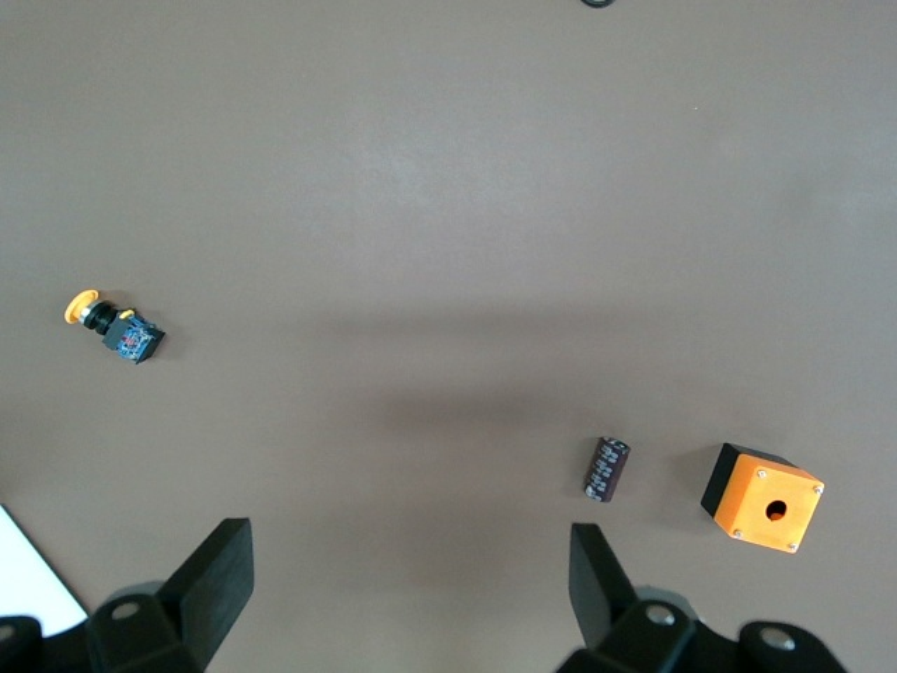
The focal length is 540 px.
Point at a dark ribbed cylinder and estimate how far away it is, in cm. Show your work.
Position in the image: (607, 470)
Opposite edges: (594, 499), (615, 439)
Apparent span = √((615 − 594)² + (499 − 439)²) = 64 px
True span ≈ 6.5 cm
Distance = focal length × true span / apparent span = 540 × 6.5 / 64 = 54.8 cm
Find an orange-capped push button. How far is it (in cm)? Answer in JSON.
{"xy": [112, 327], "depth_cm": 51.9}
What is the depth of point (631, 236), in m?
0.53
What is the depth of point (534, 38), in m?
0.50
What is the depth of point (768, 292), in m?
0.54
